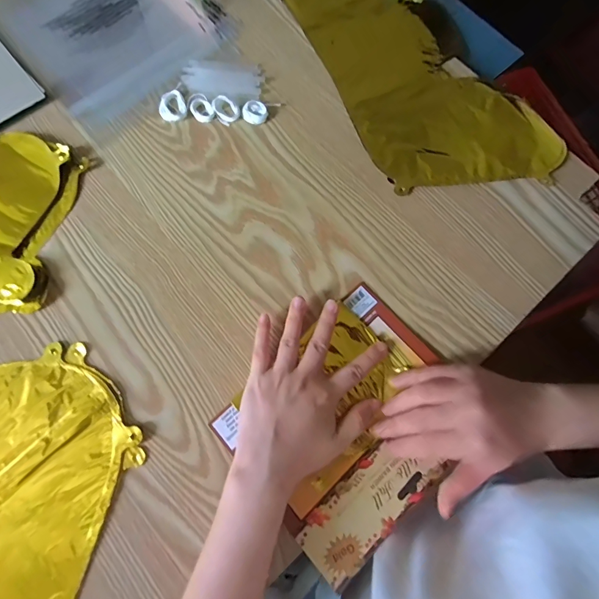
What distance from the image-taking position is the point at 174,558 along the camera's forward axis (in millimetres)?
337

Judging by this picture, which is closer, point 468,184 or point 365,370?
point 365,370

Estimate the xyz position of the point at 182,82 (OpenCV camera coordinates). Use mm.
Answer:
(-136, -253, 423)

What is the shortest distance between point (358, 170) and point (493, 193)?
0.149 meters

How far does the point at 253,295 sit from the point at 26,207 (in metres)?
0.248

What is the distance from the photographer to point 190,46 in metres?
0.435

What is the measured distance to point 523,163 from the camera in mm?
426

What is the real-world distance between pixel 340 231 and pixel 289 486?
0.770 ft

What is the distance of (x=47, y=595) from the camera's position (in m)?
0.326

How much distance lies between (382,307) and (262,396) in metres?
0.142

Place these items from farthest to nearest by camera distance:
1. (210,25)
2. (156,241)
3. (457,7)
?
(457,7) > (210,25) > (156,241)

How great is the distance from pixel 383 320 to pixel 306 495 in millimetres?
165

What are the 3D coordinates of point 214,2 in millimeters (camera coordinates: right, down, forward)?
(-108, -375, 449)

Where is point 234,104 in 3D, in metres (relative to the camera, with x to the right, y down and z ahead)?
(-0.074, -0.220, 0.413)

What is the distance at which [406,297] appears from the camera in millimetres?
388

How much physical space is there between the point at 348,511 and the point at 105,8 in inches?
24.10

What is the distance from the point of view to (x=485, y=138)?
16.68 inches

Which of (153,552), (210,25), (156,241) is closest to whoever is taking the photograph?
(153,552)

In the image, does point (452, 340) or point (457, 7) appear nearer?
point (452, 340)

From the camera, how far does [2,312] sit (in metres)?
0.364

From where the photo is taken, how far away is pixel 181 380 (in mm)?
362

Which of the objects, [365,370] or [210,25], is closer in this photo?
[365,370]

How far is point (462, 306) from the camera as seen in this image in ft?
1.282
